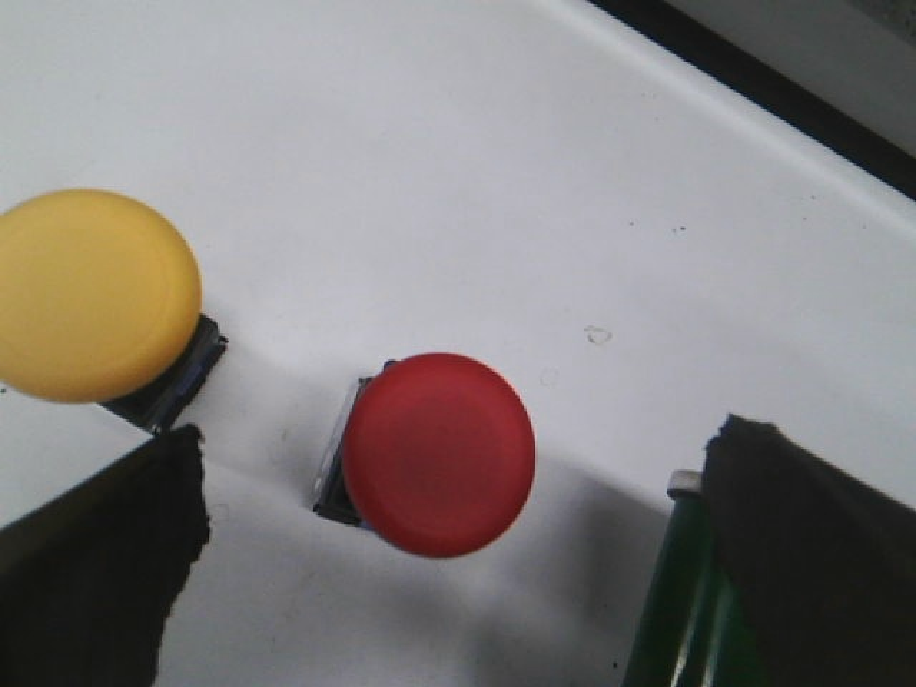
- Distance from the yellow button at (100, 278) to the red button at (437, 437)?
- Roughly 6.7 centimeters.
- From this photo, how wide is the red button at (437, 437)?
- Roughly 3.8 centimeters.
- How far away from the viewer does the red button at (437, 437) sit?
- Roughly 13.5 centimeters.
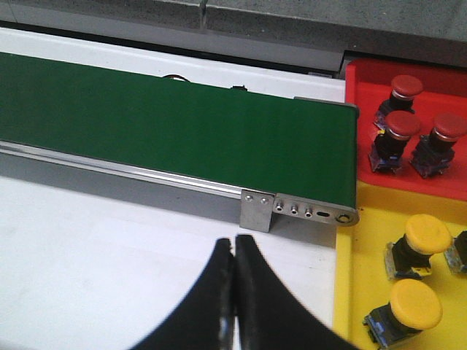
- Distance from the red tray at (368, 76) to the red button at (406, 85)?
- Roughly 12.7 centimeters.
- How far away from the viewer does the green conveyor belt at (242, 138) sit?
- Roughly 39.6 centimeters.
